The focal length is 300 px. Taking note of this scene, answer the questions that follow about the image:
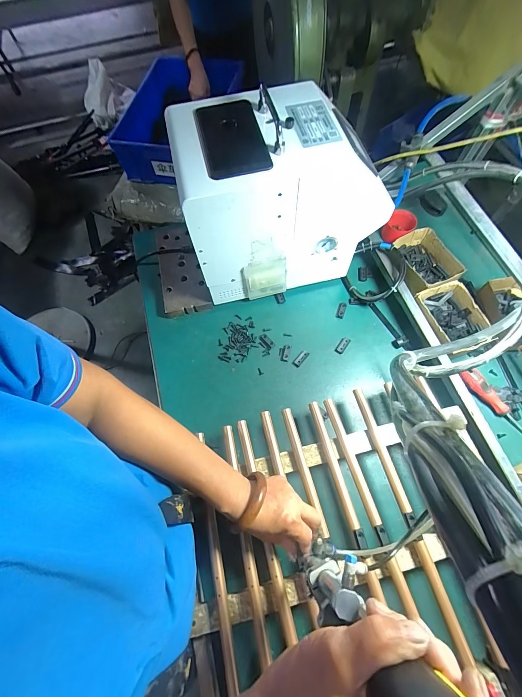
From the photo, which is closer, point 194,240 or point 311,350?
point 194,240

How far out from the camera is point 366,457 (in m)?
0.538

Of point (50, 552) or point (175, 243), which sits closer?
point (50, 552)

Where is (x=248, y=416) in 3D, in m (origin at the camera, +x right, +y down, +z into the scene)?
(-0.023, 0.128, 0.568)

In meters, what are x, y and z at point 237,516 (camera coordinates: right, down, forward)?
(-0.030, 0.214, 0.386)

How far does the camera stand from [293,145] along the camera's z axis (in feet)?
1.469

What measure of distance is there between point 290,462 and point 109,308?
1601 millimetres

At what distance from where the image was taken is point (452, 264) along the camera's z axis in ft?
2.126

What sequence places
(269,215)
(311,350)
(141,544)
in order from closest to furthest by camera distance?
(141,544) < (269,215) < (311,350)

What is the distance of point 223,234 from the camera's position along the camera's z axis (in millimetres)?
482

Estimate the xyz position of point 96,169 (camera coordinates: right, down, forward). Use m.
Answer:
(-1.210, -1.316, 2.226)

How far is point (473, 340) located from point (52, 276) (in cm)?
223.1

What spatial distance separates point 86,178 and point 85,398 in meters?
2.568

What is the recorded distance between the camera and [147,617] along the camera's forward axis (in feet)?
0.813

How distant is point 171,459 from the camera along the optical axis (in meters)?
0.375

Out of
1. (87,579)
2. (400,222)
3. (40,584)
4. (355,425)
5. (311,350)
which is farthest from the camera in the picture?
(400,222)

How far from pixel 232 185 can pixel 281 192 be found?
71 mm

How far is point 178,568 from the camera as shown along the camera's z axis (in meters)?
0.336

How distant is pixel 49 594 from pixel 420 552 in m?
0.445

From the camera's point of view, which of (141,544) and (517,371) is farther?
(517,371)

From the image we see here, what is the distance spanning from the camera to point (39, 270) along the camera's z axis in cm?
190.0

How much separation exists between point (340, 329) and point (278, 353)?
142 mm

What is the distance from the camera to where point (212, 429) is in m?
0.566
